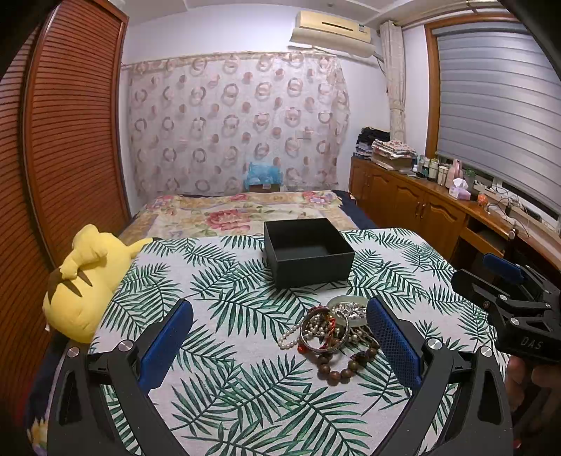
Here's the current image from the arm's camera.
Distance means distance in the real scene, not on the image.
Pixel [379, 237] and pixel [453, 168]: distance? approximately 132 centimeters
Say the depth of pixel [184, 230]. approximately 108 centimeters
Distance from pixel [342, 411] to pixel [259, 149]? approximately 219 centimeters
How far would I have to move to get from pixel [207, 133] to pixel [184, 230] in a straight line? approximately 126 centimeters
From the camera's point of view, is pixel [453, 168] or pixel [379, 237] farther away? pixel [453, 168]
Could you estimate how far pixel [342, 411] is from the camera? approximately 17 centimeters
Taking 300 centimeters as the threshold, is pixel [207, 133] beyond it from the camera? no
